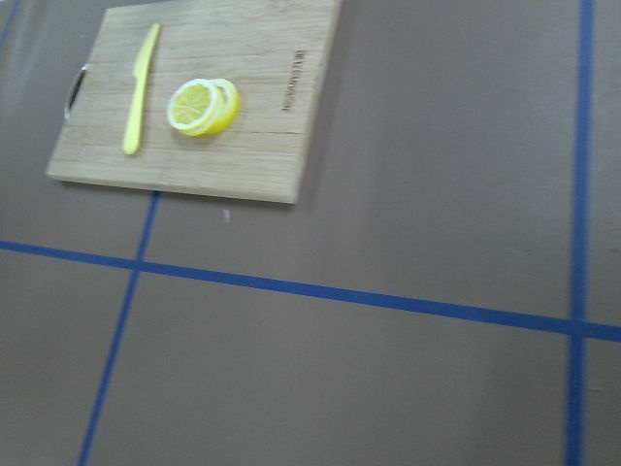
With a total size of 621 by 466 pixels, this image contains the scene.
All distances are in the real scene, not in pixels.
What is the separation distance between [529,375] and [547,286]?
63 mm

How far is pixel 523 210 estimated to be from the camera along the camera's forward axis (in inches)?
13.36

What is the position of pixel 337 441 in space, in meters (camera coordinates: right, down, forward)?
(0.019, 0.158, 0.338)

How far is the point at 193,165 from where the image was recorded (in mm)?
453

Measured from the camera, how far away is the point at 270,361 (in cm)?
37.7

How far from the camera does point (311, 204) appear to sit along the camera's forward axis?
1.335ft

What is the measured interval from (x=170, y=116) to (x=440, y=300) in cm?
31.7

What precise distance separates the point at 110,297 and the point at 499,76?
42.5 cm

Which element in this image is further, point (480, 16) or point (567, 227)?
point (480, 16)

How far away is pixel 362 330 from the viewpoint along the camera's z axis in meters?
0.356

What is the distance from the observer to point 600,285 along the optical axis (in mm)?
306

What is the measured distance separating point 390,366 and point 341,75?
27.4 centimetres

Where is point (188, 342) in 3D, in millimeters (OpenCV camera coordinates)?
(-113, 102, 412)

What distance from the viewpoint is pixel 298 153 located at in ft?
1.345

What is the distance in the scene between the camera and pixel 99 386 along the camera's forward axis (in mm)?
434

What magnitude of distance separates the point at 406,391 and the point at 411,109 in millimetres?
238

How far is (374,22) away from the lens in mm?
442

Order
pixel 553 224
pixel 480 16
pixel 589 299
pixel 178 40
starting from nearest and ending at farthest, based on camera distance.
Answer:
pixel 589 299, pixel 553 224, pixel 480 16, pixel 178 40

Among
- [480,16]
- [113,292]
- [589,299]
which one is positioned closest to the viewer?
[589,299]

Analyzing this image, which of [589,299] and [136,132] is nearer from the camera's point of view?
[589,299]

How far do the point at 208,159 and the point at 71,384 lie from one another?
26.3cm

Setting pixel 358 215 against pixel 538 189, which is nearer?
pixel 538 189

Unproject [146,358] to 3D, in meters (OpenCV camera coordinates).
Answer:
(-0.156, 0.120, 0.423)
